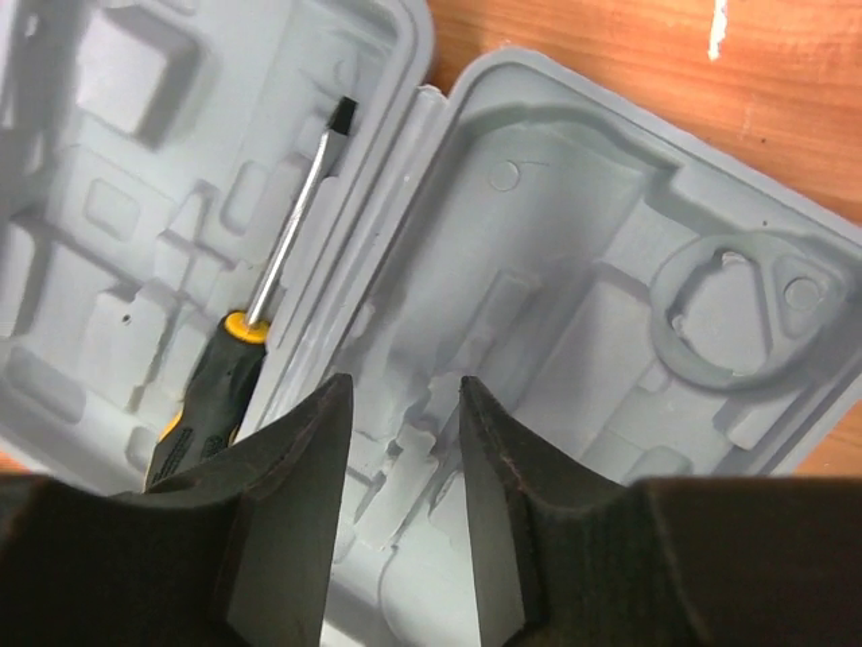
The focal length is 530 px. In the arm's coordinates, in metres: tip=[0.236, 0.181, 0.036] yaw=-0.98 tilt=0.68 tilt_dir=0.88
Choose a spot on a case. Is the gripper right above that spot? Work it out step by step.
Case: at (521, 232)
Where the gripper would land: (418, 370)
Offset right in the picture ≈ 0.030 m
Offset up in the picture ≈ 0.043 m
Picture right, in the arm's axes = (cos(yaw), sin(yaw)) = (cos(-0.98), sin(-0.98)) = (0.557, -0.830)
Picture up, in the arm's axes = (-sin(yaw), cos(yaw)) = (0.830, 0.557)
Move = offset right × picture right + offset up × picture up = 0.030 × (0.557, -0.830) + 0.043 × (0.830, 0.557) = (0.052, -0.001) m
Target = tip + move = (0.236, 0.181) + (0.052, -0.001) = (0.288, 0.180) m
Distance to move = √(0.052² + (-0.001)²) = 0.052 m
Lined up (within 0.02 m)? 0.052 ≥ 0.02, so no
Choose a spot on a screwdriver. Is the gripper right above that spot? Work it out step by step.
Screwdriver: at (220, 390)
Where the gripper would land: (418, 370)
Offset right in the picture ≈ -0.060 m
Offset up in the picture ≈ -0.005 m
Picture right, in the arm's axes = (cos(yaw), sin(yaw)) = (cos(-0.98), sin(-0.98)) = (0.557, -0.830)
Picture up, in the arm's axes = (-sin(yaw), cos(yaw)) = (0.830, 0.557)
Move = offset right × picture right + offset up × picture up = -0.060 × (0.557, -0.830) + (-0.005) × (0.830, 0.557) = (-0.038, 0.047) m
Target = tip + move = (0.236, 0.181) + (-0.038, 0.047) = (0.198, 0.228) m
Distance to move = √((-0.038)² + 0.047²) = 0.060 m
Lined up (within 0.02 m)? 0.060 ≥ 0.02, so no
